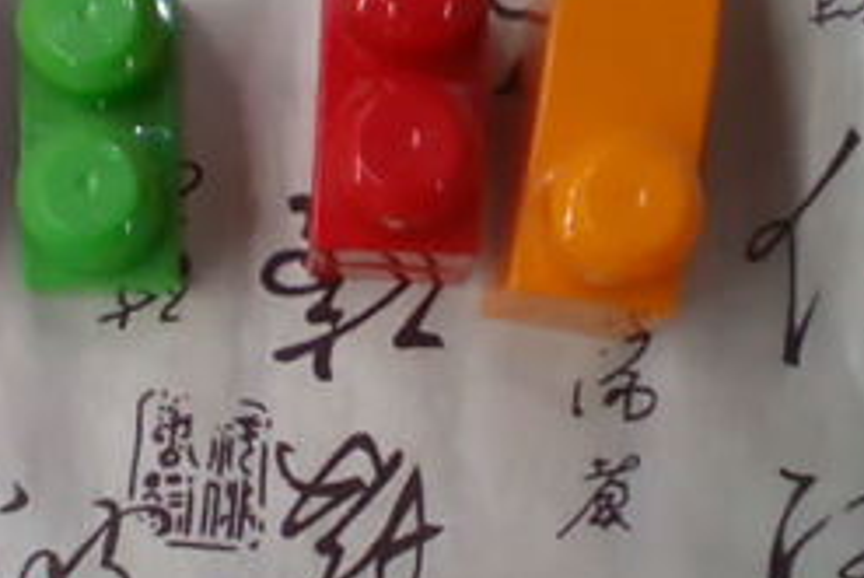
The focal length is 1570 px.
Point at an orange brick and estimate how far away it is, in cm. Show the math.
Pixel: (589, 274)
Opposite edges: (543, 76), (708, 108)
Size in pixels = sqrt((708 - 543)^2 + (108 - 76)^2) = 168 px
Physical size ≈ 3.1 cm
Distance from the camera = focal length * physical size / size in pixels = 1570 * 3.1 / 168 = 29.0 cm
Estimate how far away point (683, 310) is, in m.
0.324
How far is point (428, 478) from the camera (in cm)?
31.8
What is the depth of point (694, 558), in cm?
31.9
